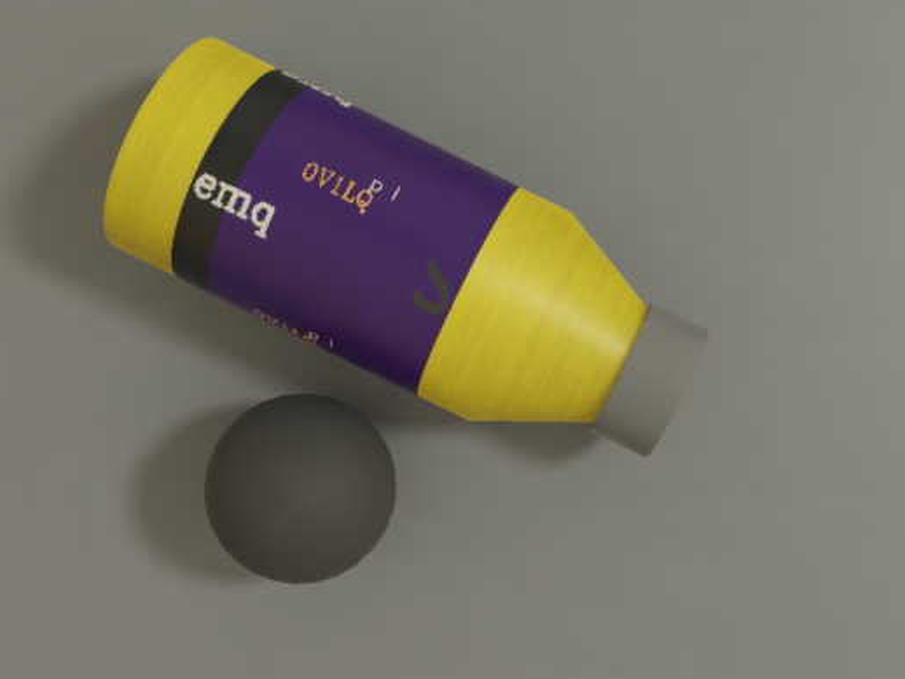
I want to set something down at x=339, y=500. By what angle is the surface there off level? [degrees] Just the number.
34
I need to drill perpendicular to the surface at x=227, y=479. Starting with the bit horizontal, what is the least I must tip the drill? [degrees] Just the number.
51
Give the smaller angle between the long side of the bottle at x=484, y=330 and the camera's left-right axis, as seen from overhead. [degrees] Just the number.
26
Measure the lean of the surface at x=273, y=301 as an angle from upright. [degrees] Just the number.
37
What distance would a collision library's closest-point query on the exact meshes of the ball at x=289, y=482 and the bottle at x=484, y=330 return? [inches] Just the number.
0.3
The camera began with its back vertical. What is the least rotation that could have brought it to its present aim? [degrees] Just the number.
86
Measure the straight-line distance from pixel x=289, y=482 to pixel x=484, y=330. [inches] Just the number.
1.9
